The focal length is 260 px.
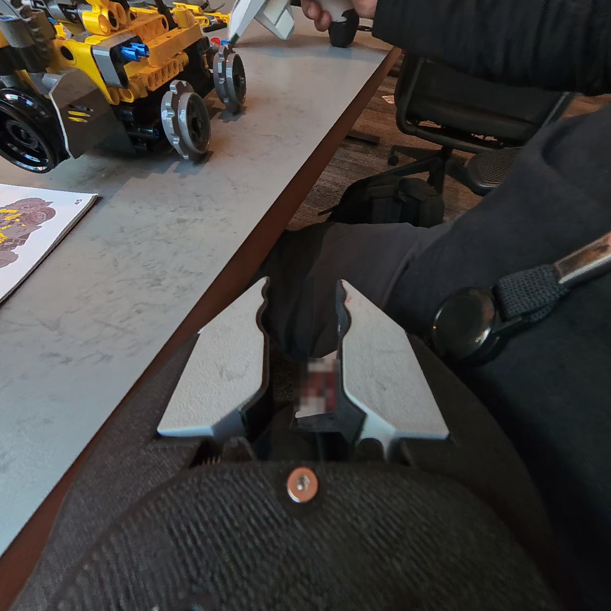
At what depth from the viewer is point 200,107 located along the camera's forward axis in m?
0.157

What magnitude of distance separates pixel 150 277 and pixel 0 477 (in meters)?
0.078

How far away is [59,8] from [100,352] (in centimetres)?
17.2

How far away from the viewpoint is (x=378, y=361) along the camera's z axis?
3.23 inches

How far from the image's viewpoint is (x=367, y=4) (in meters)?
0.297

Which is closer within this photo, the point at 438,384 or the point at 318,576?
the point at 318,576

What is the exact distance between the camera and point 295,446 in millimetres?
91

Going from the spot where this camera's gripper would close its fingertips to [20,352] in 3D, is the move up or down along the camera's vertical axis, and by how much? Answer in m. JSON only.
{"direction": "down", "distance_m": 0.032}

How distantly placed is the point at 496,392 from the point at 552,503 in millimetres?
39

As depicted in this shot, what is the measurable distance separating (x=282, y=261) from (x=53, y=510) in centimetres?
24.0

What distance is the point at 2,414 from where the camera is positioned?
0.083m

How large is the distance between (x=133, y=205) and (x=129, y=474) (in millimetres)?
142

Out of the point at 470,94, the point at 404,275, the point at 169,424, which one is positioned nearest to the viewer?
the point at 169,424

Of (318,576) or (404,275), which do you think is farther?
(404,275)

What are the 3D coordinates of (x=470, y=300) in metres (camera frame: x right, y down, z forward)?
(0.082, -0.002, 0.128)

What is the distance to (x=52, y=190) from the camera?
14.4cm

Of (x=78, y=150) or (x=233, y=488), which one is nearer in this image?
(x=233, y=488)

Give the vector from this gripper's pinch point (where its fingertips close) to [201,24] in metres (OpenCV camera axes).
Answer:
(-0.144, -0.375, 0.204)

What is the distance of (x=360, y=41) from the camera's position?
0.370 meters

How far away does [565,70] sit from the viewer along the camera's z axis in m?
0.256

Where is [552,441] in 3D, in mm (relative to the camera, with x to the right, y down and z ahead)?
(90, 49, 93)

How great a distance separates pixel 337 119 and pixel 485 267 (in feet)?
0.582

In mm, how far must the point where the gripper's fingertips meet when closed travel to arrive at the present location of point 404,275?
109

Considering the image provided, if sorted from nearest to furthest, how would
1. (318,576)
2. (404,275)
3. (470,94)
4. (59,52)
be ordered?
1. (318,576)
2. (59,52)
3. (404,275)
4. (470,94)

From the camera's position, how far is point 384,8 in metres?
0.287

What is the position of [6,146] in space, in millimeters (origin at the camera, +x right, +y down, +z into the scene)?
(-145, -77, 124)

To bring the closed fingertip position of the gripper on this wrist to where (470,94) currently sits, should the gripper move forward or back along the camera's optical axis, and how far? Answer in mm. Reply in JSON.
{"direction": "forward", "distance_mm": 695}
